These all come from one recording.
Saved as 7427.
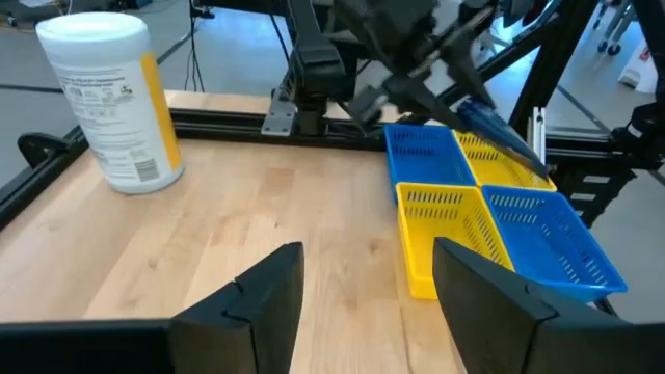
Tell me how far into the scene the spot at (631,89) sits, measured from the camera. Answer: roughly 2979 mm
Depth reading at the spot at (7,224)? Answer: roughly 415 mm
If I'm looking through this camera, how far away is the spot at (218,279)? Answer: roughly 378 mm
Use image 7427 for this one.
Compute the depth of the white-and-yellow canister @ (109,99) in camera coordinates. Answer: roughly 379 mm
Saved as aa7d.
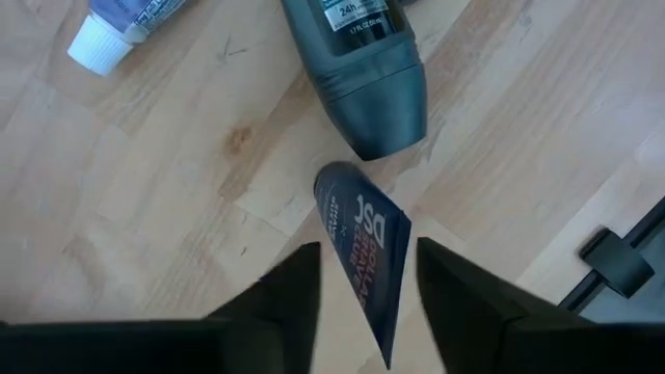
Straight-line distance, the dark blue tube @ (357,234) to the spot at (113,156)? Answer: roughly 131 mm
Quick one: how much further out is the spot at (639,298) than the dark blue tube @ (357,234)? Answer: roughly 126 mm
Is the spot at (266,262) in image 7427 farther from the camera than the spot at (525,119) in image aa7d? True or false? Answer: false
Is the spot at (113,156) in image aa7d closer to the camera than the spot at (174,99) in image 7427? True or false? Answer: true
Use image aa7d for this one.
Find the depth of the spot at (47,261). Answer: roughly 175 mm
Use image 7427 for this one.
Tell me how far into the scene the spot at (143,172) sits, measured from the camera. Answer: roughly 453 mm
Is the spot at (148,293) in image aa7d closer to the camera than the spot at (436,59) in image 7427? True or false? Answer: true
